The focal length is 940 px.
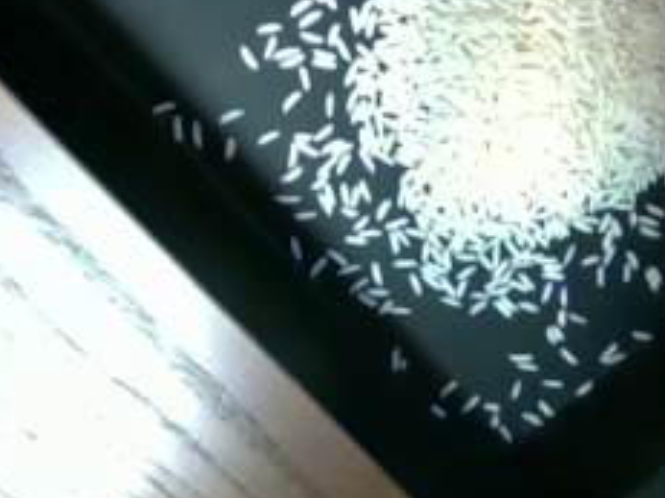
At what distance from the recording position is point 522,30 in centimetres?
24.2

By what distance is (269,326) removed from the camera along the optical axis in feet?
0.846

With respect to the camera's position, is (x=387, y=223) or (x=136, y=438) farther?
(x=136, y=438)

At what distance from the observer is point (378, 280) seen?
0.263m

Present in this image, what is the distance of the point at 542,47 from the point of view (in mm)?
243

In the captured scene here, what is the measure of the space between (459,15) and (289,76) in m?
0.047

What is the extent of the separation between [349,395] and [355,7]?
0.348ft

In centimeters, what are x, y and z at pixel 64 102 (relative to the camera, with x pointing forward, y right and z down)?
(24.4, -6.5, -3.6)

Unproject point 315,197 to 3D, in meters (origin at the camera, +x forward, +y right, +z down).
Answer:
(0.256, -0.004, -0.014)

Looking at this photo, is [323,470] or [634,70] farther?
[323,470]

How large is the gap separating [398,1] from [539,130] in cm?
5.1

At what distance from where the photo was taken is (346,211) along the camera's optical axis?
10.12 inches

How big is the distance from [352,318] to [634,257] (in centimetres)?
8.2

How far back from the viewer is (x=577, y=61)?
0.244m

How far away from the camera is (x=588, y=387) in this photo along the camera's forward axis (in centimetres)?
27.2

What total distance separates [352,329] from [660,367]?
9.1cm

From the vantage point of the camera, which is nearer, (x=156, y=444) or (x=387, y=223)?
(x=387, y=223)

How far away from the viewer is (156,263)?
264 millimetres

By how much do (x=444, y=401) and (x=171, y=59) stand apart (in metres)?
0.121

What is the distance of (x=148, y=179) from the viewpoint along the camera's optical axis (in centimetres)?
25.2

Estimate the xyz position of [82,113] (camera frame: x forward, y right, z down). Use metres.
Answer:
(0.246, -0.061, -0.034)
